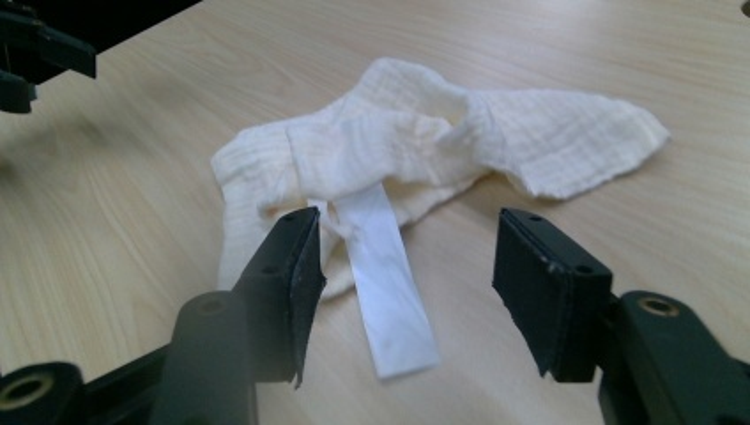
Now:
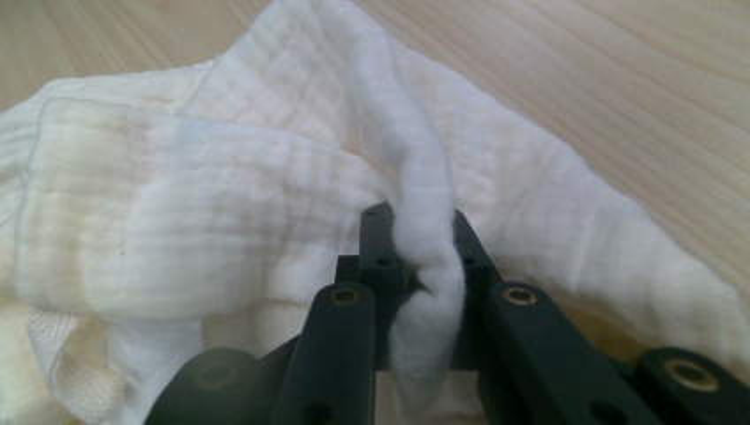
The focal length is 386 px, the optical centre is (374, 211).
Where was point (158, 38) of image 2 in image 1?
[282, 109]
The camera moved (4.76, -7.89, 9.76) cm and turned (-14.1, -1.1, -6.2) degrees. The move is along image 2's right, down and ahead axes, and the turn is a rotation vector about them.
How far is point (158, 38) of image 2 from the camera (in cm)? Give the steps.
Match in image 1: (282, 109)
Lens distortion: small
Corrected for the turn = (282, 109) rotated by (14.1, 1.1, 6.2) degrees = (299, -12)
Parallax in x = 299 − 158 = 141 px
Pixels from centre = 299 − 374 = -75 px
Depth = (focal length × move right − pixels from centre × move ahead) ÷ parallax = (386 × 4.76 − (-75) × 9.76) ÷ 141 = (1837.36 − (-732)) ÷ 141 = 2569.36 ÷ 141 = 18.2 cm
